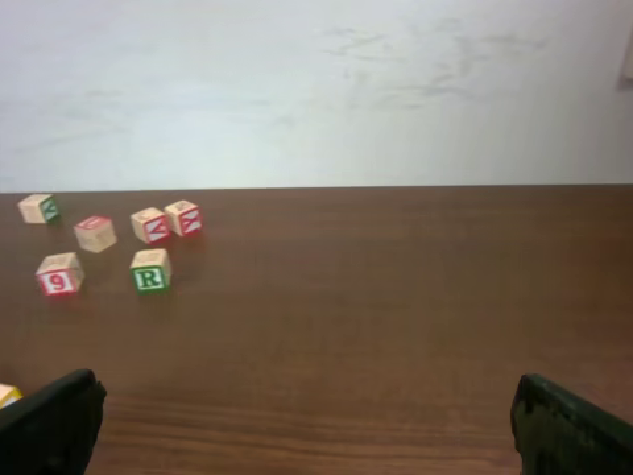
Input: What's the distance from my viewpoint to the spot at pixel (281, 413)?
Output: The camera is 29.1 cm from the spot at pixel (281, 413).
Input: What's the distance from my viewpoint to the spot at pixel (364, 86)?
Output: The camera is 56.1 cm from the spot at pixel (364, 86).
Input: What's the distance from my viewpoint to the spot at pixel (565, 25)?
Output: The camera is 51.9 cm from the spot at pixel (565, 25).
